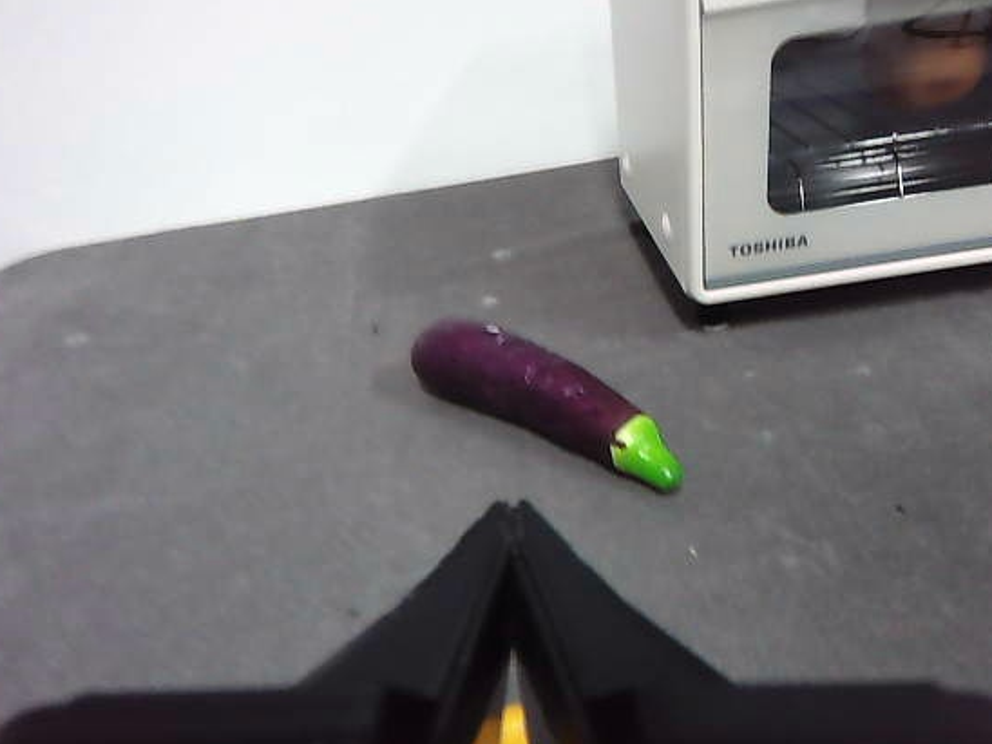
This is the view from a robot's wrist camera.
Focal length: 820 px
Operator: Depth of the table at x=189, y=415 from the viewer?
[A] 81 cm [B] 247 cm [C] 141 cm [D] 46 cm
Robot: D
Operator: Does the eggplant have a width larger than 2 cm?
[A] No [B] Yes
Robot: B
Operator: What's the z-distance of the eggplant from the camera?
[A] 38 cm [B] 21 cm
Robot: A
